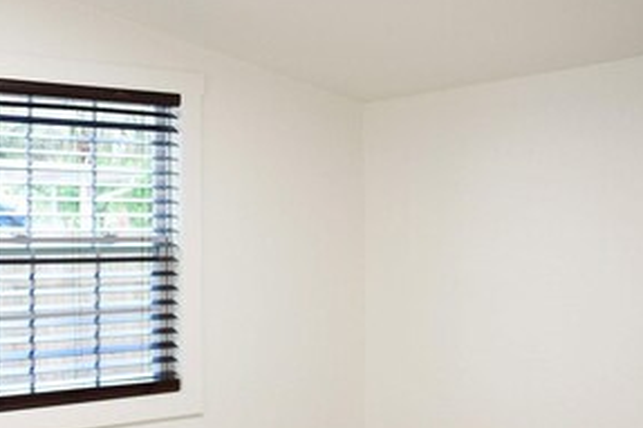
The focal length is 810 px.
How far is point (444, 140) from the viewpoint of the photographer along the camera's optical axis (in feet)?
11.8

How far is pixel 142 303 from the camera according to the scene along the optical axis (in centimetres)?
328

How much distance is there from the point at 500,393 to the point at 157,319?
141 centimetres

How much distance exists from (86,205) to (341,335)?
1431 millimetres

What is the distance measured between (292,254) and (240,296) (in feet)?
1.09

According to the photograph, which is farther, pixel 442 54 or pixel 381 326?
pixel 381 326

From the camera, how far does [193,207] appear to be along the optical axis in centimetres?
335

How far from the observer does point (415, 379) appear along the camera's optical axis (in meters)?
3.74

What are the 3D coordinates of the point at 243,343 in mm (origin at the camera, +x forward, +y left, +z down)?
(3544, 348, 569)

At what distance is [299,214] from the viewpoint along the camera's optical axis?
147 inches

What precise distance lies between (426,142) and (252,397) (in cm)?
136

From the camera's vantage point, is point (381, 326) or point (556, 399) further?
point (381, 326)

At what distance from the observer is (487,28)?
2838mm

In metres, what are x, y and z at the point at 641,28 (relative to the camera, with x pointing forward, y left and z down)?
(2.67, -0.97, -0.57)

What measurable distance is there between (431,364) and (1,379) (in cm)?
183

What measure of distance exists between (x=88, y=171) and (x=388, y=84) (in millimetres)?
1359

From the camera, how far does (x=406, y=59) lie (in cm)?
326

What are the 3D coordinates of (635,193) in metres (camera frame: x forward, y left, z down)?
(2.94, -1.04, -0.07)

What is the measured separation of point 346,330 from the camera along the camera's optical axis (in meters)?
3.93

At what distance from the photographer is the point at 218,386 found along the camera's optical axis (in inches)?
136

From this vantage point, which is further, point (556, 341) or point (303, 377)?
point (303, 377)
